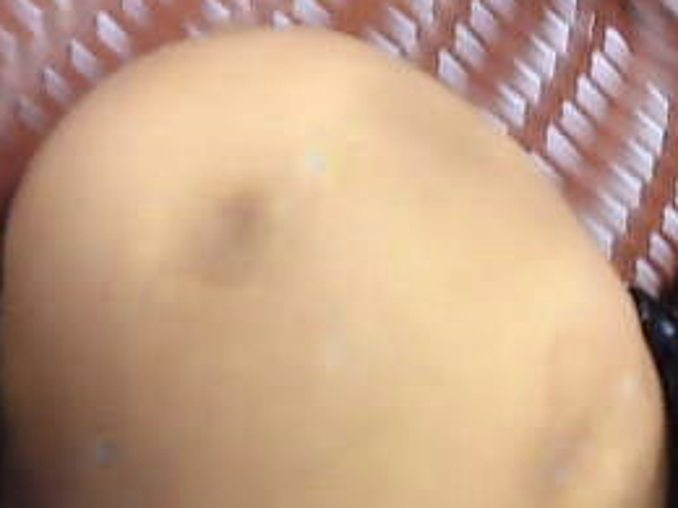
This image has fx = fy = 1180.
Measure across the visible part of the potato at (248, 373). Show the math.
Physical span ≈ 5.7 cm
Opposite edges: (1, 373), (653, 373)
Span in the image = 653 - 1 = 652 px
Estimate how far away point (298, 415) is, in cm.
8.6
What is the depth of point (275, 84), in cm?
10.2
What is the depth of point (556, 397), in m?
0.094
